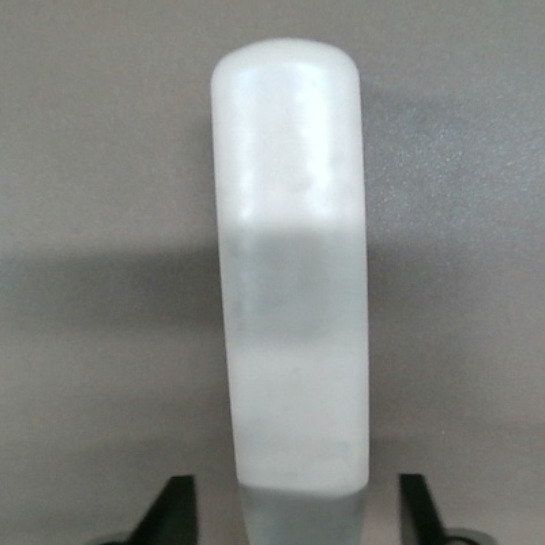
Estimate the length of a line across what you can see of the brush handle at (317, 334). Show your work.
Actual span ≈ 3.9 cm
Opposite edges: (225, 338), (368, 332)
Apparent span = √((368 − 225)² + (338 − 332)²) = 143 px
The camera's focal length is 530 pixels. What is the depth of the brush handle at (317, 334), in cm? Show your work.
Distance = focal length × actual span ÷ apparent span = 530 × 3.9 ÷ 143 = 14.5 cm
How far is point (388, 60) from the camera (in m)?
0.171
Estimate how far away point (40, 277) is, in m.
0.187
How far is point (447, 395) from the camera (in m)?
0.188
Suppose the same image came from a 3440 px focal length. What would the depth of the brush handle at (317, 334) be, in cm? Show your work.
Distance = focal length × actual span ÷ apparent span = 3440 × 3.9 ÷ 143 = 93.8 cm
